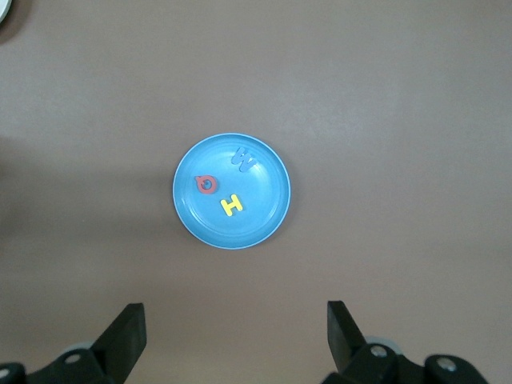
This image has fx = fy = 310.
To face the blue plate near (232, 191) head-on, the hand should translate 3.0 cm to the left and 1.9 cm up.
